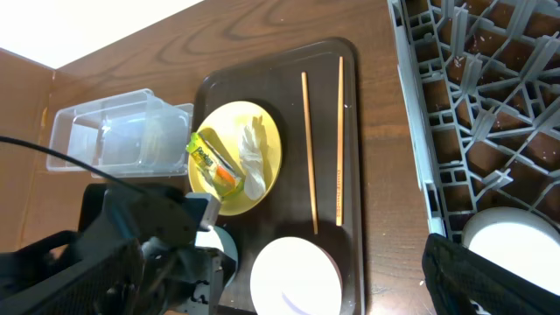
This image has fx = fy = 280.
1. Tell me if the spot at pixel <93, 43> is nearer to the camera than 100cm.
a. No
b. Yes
b
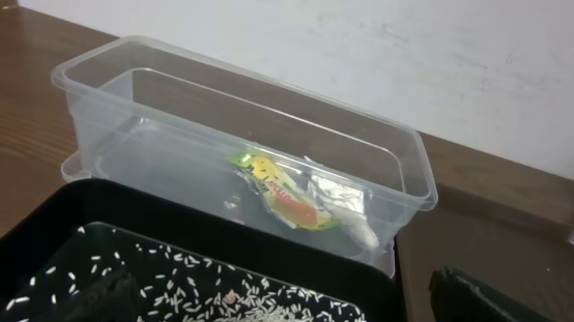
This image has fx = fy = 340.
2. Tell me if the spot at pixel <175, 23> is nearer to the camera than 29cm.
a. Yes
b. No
b
